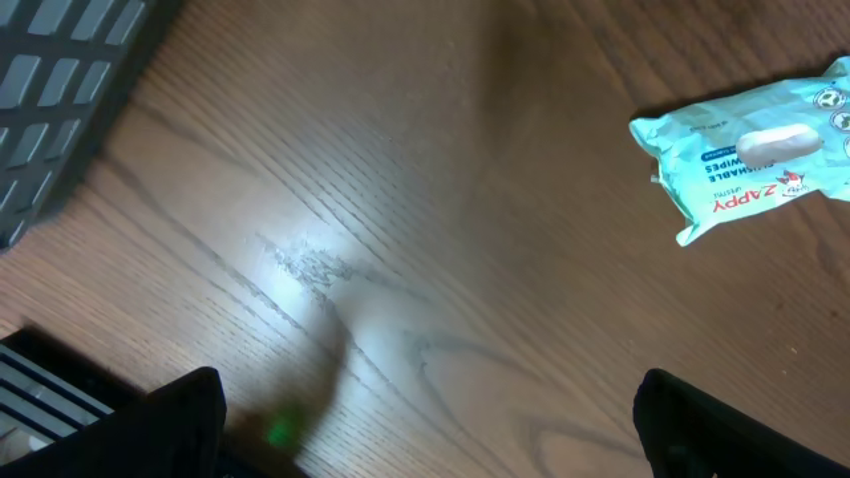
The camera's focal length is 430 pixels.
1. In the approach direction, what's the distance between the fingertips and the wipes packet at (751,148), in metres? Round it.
0.17
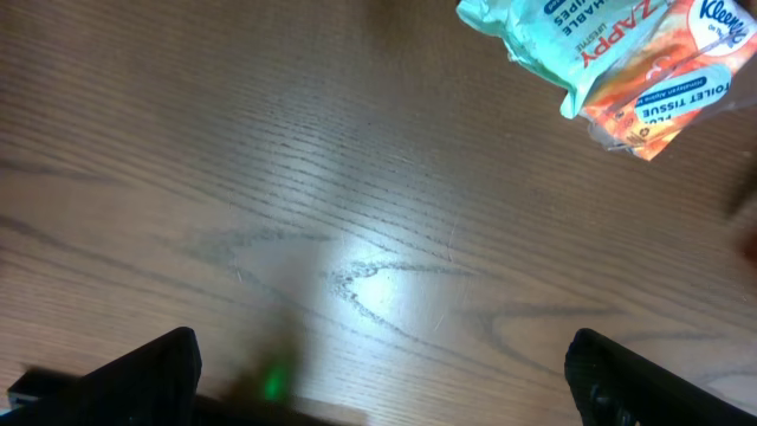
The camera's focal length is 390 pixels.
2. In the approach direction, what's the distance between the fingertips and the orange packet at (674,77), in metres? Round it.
0.12
